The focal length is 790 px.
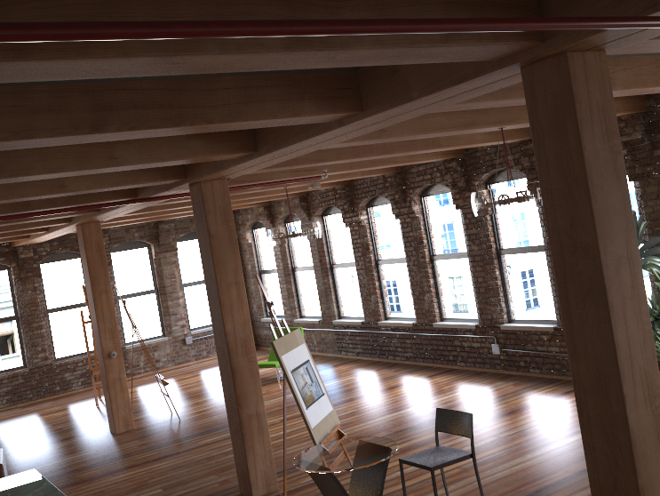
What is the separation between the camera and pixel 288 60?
308 centimetres

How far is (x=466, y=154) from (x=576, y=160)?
750cm

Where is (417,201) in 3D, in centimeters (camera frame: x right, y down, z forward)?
(136, -74, 1246)

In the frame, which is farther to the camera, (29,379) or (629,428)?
(29,379)

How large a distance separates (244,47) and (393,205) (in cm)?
1002

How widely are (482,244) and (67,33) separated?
387 inches

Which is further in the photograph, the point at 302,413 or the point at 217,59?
the point at 302,413

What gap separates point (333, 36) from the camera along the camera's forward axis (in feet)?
10.0

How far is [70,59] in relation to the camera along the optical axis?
2.50 metres

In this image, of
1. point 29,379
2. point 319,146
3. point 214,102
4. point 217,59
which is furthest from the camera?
point 29,379

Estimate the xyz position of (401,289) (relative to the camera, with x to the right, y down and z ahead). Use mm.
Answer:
(1200, 690, 13280)

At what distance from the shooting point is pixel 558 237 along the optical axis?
3.96m

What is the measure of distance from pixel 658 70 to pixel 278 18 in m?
4.63

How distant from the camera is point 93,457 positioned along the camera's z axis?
399 inches

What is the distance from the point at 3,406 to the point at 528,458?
11.1 meters

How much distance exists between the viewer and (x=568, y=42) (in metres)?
3.58

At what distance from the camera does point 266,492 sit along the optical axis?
25.0 feet

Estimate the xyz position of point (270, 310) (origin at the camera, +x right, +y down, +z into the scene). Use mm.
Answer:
(-532, 558, 7005)

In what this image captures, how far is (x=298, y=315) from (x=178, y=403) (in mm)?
4021

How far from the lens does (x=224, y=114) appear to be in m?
4.40

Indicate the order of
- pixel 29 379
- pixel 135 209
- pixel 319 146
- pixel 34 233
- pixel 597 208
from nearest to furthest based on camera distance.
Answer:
pixel 597 208, pixel 319 146, pixel 135 209, pixel 34 233, pixel 29 379

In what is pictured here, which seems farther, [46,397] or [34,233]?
[46,397]

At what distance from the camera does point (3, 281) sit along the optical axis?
50.0 feet
